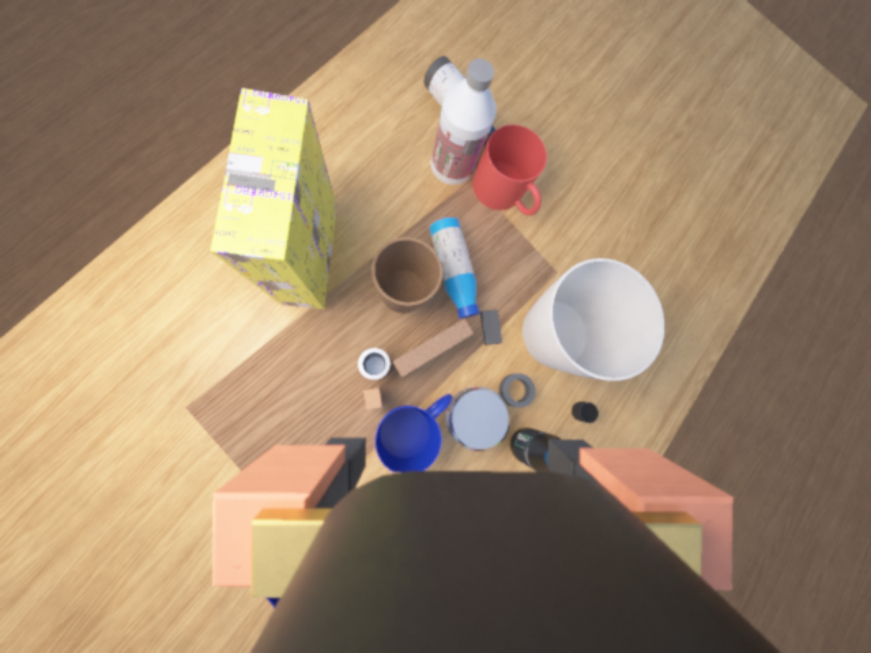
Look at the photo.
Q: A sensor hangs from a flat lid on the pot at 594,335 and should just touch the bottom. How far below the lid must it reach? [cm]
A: 13 centimeters
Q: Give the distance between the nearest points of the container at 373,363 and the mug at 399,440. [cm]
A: 4 centimeters
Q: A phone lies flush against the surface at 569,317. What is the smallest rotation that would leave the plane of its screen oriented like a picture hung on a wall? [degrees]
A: 89°
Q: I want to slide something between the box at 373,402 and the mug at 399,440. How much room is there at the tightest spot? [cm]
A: 1 centimeter
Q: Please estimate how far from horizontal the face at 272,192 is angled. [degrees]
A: 0°
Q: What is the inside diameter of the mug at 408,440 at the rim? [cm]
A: 8 centimeters
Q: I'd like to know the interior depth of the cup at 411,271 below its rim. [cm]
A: 9 centimeters
